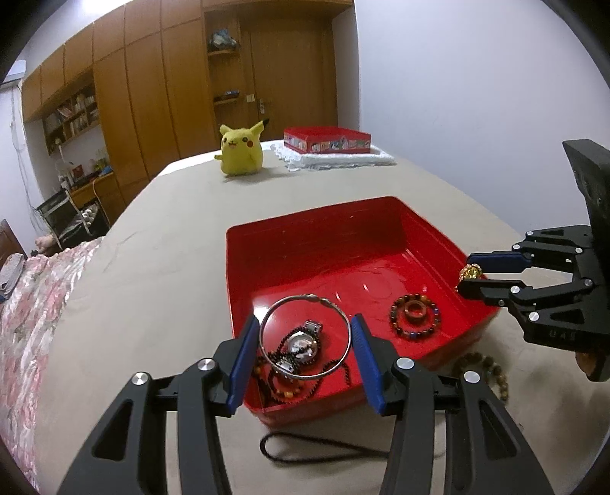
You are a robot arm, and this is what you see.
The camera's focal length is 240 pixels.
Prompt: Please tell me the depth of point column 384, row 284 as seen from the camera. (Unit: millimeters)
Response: 286 millimeters

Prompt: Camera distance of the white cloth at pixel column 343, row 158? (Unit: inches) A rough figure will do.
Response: 25 inches

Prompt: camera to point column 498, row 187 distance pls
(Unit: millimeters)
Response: 785 millimeters

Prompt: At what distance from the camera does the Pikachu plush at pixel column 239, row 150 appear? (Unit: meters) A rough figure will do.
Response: 0.57 meters

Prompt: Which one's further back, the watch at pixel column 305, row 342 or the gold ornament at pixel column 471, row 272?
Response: The watch

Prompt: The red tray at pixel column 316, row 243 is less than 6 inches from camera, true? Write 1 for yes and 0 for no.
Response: 0

